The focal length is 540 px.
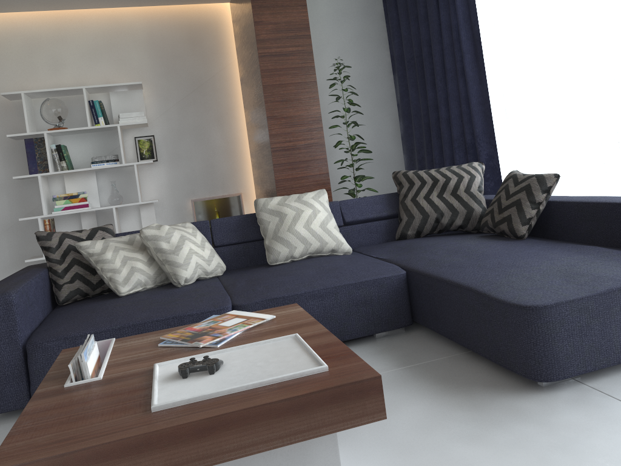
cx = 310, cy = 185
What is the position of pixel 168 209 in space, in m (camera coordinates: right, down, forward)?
(-1.37, 0.23, 5.17)

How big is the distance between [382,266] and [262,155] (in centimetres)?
225

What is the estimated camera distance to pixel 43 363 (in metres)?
2.09

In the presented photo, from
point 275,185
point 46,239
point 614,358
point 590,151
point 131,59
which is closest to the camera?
point 614,358

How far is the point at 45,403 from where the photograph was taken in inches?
51.2

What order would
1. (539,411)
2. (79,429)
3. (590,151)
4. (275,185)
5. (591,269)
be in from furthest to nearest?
1. (275,185)
2. (590,151)
3. (591,269)
4. (539,411)
5. (79,429)

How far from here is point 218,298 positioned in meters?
2.41

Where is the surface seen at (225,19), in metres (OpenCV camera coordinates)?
(-0.84, -1.65, 5.34)

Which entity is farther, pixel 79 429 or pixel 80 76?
pixel 80 76

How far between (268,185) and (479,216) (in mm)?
1918

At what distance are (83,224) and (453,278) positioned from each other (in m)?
3.83

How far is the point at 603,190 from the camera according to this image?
3.22m

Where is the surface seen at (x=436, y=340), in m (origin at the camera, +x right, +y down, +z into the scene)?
(0.56, 0.69, 2.37)

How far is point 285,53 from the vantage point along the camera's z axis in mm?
4301

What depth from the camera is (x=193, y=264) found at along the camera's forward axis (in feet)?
9.17

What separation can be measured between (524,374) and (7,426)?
1.92m

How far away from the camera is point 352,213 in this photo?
3.42m

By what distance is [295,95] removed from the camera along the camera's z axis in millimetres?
4317

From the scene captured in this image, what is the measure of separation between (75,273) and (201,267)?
628 millimetres

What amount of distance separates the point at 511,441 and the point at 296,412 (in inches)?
28.1

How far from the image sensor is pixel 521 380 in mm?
1861

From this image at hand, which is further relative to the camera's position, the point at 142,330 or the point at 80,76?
the point at 80,76
